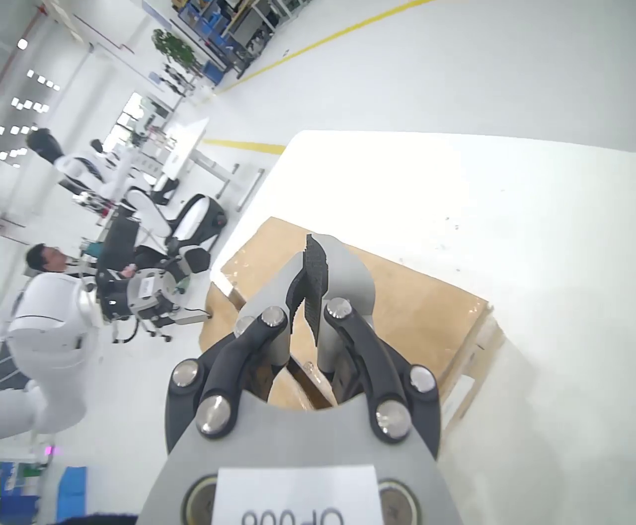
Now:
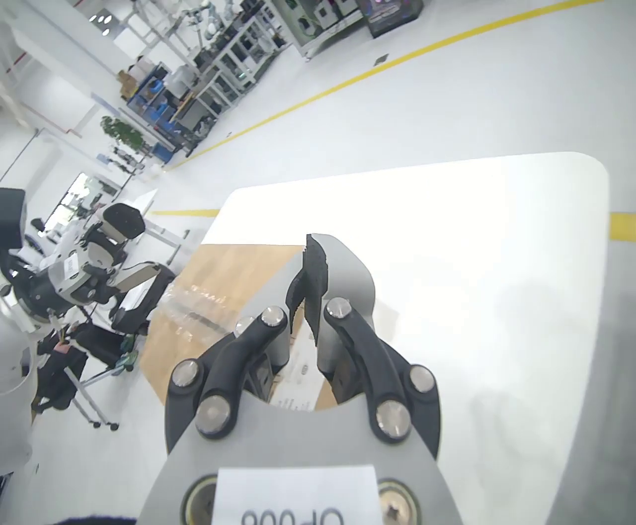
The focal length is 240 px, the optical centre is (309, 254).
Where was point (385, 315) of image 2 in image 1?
[517, 371]
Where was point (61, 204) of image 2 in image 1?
[118, 123]
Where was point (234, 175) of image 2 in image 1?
[289, 105]
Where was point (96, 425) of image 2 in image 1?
[152, 335]
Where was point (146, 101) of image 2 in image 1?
[198, 11]
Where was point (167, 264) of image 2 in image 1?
[216, 198]
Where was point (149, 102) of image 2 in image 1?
[201, 12]
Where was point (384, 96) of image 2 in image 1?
[492, 16]
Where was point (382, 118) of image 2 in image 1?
[487, 46]
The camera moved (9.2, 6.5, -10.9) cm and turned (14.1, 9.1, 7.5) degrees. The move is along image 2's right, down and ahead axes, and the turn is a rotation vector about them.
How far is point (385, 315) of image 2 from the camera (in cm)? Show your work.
Same point in image 1: (517, 371)
Lens distortion: too large to triangulate
Depth by eye ≈ 34.4 cm
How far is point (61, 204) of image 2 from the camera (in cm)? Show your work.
Same point in image 1: (118, 123)
Lens distortion: too large to triangulate
Depth by eye ≈ 485.2 cm
